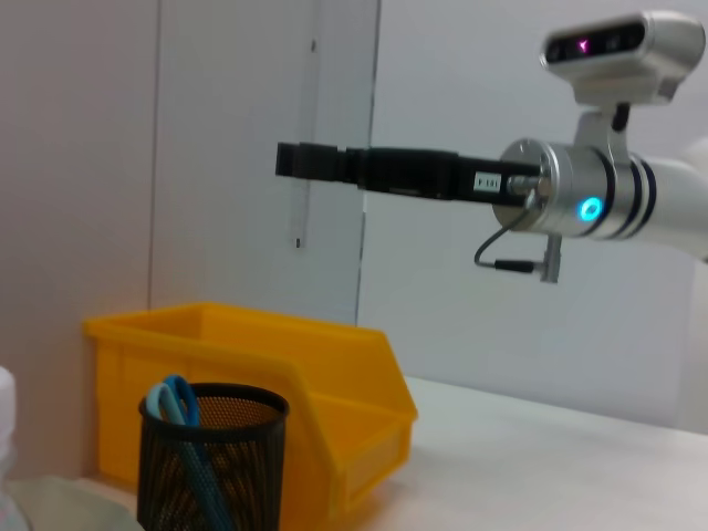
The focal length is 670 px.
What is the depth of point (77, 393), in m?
0.50
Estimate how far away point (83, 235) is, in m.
0.49
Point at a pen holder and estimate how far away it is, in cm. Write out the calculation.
Location: (212, 460)
Endpoints: (139, 452), (283, 456)
Apparent span = √((283 - 139)² + (456 - 452)²) = 144 px
Actual span ≈ 7.6 cm
Distance = focal length · actual span / apparent span = 670 · 7.6 / 144 = 35.4 cm
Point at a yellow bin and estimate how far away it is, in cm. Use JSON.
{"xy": [298, 386], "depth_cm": 41.7}
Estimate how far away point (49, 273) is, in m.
0.47
